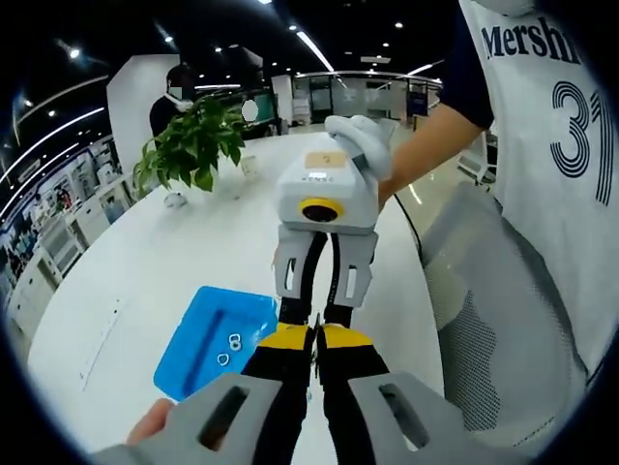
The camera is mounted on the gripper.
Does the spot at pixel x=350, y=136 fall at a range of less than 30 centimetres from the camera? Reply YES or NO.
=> YES
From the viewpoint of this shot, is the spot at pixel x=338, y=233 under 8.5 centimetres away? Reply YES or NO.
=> NO
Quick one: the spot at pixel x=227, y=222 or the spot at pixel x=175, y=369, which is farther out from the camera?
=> The spot at pixel x=227, y=222
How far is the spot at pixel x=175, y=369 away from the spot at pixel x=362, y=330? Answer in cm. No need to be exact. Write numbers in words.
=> Twenty-six centimetres
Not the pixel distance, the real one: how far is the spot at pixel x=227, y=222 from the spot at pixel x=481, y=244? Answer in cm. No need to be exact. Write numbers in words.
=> Fifty-six centimetres
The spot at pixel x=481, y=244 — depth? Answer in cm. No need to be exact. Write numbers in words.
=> Twenty-four centimetres
